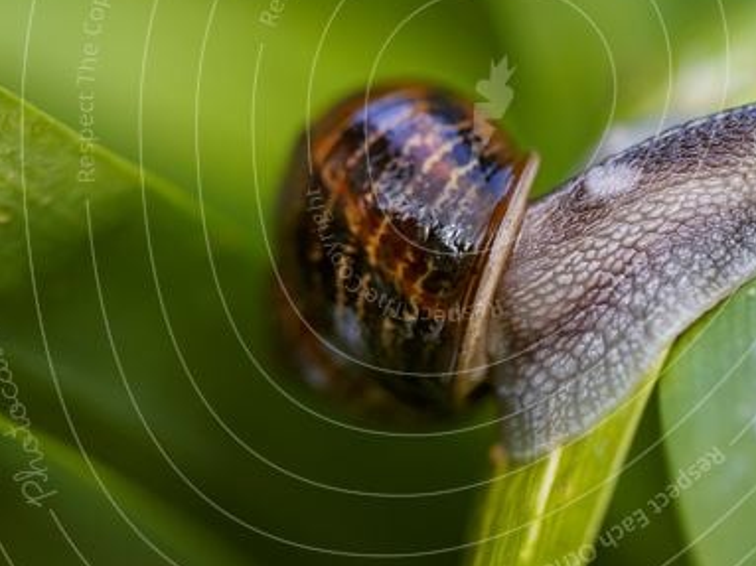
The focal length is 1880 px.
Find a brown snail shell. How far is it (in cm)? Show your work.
Position in the image: (397, 245)
Edges: (374, 407), (421, 83)
Size in pixels = √((421 − 374)² + (407 − 83)²) = 327 px
Real size ≈ 2.8 cm
Distance from the camera = focal length × real size ÷ size in pixels = 1880 × 2.8 ÷ 327 = 16.1 cm
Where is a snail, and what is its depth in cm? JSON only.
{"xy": [559, 261], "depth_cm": 16.0}
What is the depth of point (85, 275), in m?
0.154
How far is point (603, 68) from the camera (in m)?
0.174
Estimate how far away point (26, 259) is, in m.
0.151
